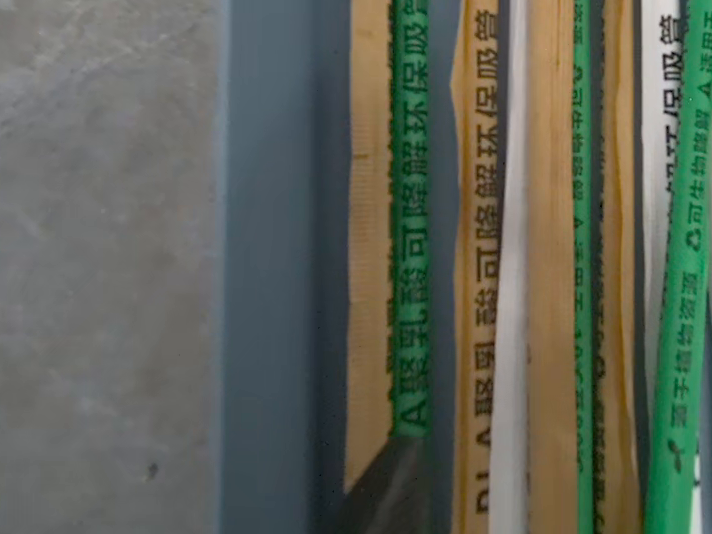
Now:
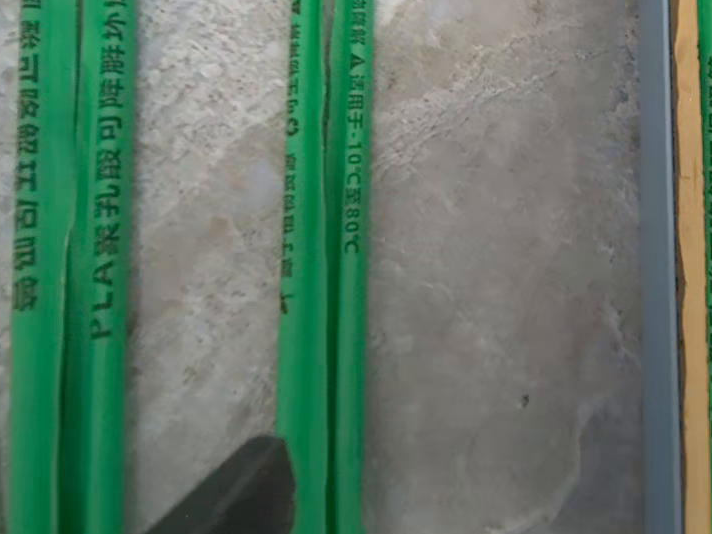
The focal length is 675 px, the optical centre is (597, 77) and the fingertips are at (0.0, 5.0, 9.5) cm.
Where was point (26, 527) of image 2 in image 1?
out of view
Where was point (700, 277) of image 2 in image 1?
[381, 288]
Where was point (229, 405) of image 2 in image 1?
out of view
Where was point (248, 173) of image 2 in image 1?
out of view
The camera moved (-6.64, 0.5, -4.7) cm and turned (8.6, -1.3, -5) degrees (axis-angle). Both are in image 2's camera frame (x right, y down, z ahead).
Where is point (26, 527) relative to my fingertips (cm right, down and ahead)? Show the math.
Same point in image 1: out of view, so can't triangulate
Depth ≈ 12.6 cm
Right of the camera ≈ -10.7 cm
Down from the camera ≈ 7.9 cm
From the fingertips = (right, down, depth) - fingertips = (-10.7, 7.9, 12.6) - (0.0, 5.0, 9.5) = (-10.7, 2.9, 3.1) cm
Between the fingers? no
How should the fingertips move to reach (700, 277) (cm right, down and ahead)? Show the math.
Same point in image 1: (381, 288)
Lens distortion: small
Corrected for the turn = (381, 288) rotated by (-8.6, 1.3, 5) degrees = (363, 383)
Shift in x = 363 - 700 = -337 px
Pixels from centre = 363 - 597 = -234 px
Depth = (focal length × move right - pixels from centre × move ahead) / shift = (675 × (-6.64) - (-234) × (-4.7)) / (-337) = (-4482 - 1099.8) / (-337) = -5581.8 / (-337) = 16.6 cm
Right of the camera ≈ 2.5 cm
Down from the camera ≈ 4.6 cm
From the fingertips = (right, down, depth) - fingertips = (2.5, 4.6, 16.6) - (0.0, 5.0, 9.5) = (2.5, -0.4, 7.1) cm
Between the fingers? no
